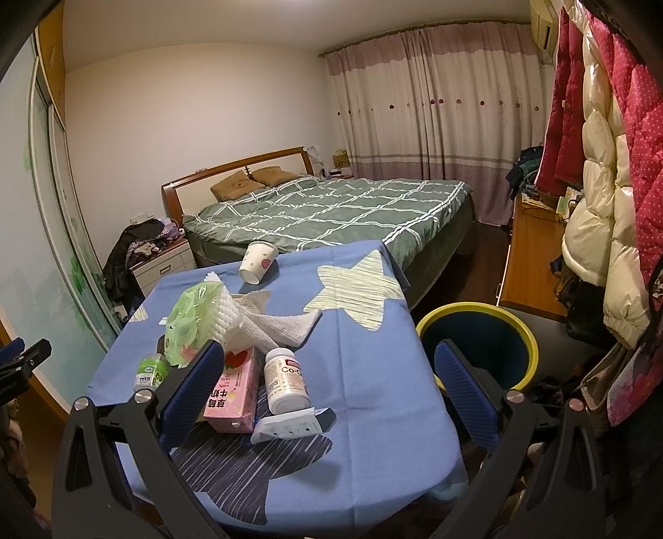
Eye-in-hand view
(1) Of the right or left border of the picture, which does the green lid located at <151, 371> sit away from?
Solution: right
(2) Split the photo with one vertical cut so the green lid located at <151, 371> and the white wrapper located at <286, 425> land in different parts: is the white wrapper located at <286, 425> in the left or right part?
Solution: right
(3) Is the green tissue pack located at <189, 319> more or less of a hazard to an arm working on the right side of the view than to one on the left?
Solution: less
